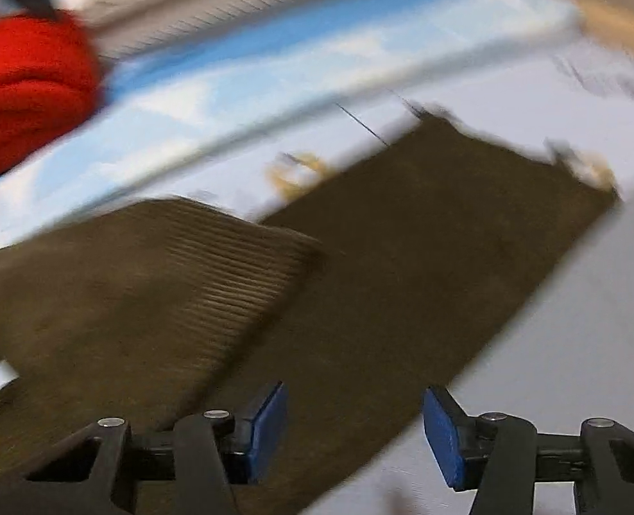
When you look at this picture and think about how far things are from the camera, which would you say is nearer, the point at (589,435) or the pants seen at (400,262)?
The point at (589,435) is closer to the camera.

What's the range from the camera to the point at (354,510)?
Close to 232 mm.

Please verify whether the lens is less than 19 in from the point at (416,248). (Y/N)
Y

